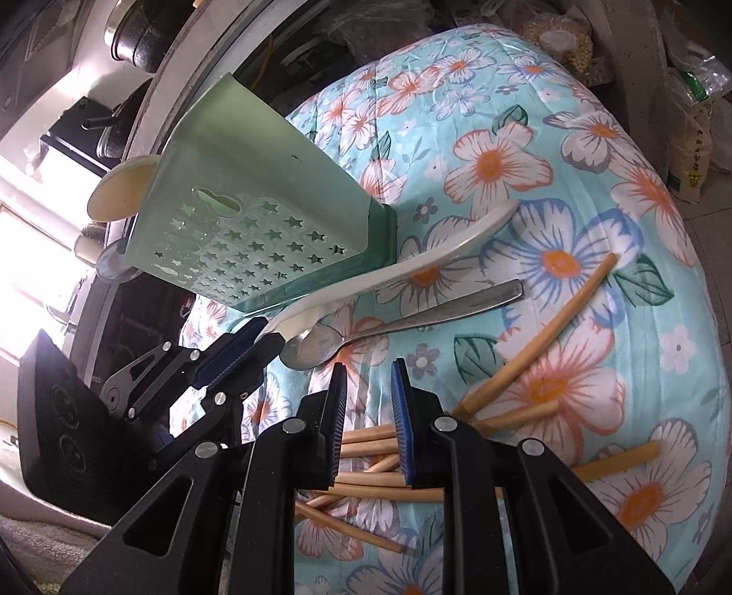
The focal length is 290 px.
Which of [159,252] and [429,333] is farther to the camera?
[159,252]

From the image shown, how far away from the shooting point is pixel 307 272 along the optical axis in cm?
19.2

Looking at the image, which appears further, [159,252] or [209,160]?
[159,252]

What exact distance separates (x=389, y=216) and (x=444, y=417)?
0.145 m

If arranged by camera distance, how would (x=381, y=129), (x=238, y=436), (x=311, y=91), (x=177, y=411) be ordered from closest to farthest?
(x=238, y=436) < (x=381, y=129) < (x=177, y=411) < (x=311, y=91)

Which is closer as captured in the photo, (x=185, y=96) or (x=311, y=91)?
(x=185, y=96)

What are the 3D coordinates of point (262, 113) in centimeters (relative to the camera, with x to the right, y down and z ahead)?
(-5.2, -9.2, 11.7)

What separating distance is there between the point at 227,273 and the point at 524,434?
0.212 m

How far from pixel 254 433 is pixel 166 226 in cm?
16.1

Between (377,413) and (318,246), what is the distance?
0.323ft

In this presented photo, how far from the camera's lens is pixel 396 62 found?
254 millimetres

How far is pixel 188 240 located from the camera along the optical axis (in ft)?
0.519

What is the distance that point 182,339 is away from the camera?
360 mm

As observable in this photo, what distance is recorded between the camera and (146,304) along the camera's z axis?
1.165 metres

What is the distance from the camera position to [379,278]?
14.7 centimetres

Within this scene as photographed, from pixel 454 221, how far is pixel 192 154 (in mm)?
136

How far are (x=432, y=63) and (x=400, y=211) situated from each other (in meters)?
0.185

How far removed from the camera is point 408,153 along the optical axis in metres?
0.194

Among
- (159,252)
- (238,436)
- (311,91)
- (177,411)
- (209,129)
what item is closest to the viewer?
(209,129)

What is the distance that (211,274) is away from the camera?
0.203 m

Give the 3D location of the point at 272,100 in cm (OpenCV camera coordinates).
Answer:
(-29.7, -62.7, 73.0)

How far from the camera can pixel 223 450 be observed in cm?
6.6

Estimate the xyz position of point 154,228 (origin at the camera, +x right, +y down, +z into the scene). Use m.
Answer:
(-0.134, -0.044, 0.144)
